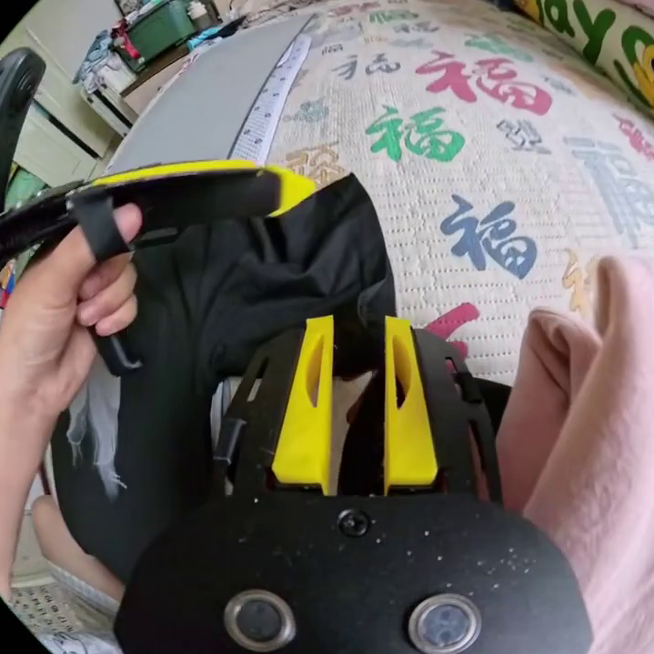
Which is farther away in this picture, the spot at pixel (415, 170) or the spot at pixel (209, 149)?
The spot at pixel (209, 149).
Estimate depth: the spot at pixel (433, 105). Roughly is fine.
228 millimeters.
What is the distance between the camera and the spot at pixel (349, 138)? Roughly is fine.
246 millimeters.
